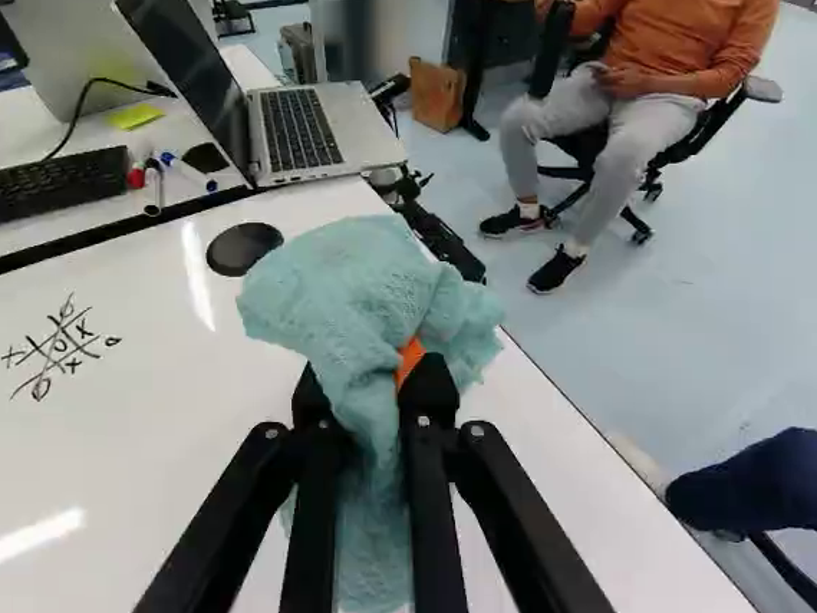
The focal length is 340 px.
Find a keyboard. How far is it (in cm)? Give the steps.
Pixel: (302, 142)
Endpoints: (268, 133), (328, 124)
Size in the image = √((328 − 268)² + (133 − 124)²) = 61 px
Real size ≈ 9.6 cm
Distance = focal length × real size / size in the image = 340 × 9.6 / 61 = 53.5 cm
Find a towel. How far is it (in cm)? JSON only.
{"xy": [349, 290], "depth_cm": 11.6}
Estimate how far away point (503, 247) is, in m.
1.508
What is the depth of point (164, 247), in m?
0.405
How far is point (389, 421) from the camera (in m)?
0.109
